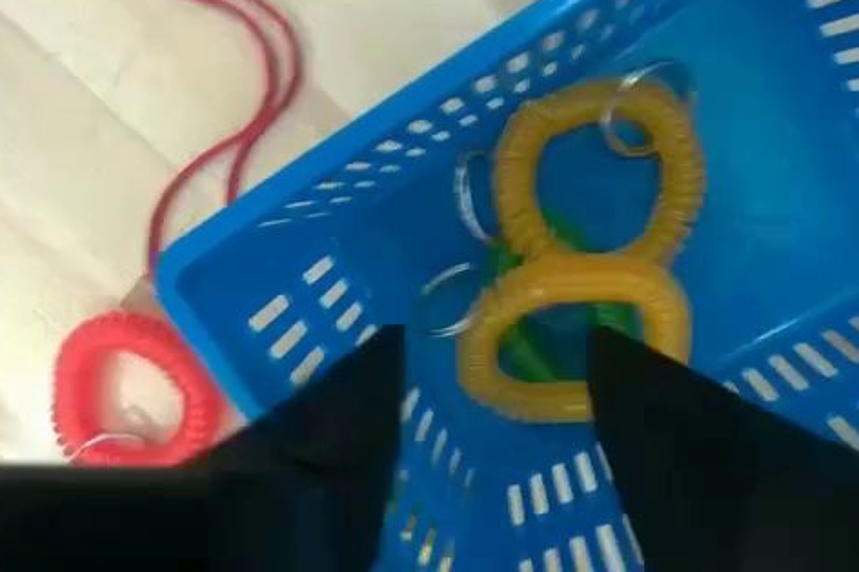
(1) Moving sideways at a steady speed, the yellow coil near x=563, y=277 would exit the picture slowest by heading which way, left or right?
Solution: Left
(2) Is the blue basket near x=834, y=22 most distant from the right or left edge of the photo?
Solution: Left
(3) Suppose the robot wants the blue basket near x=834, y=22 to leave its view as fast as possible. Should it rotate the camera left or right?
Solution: Left
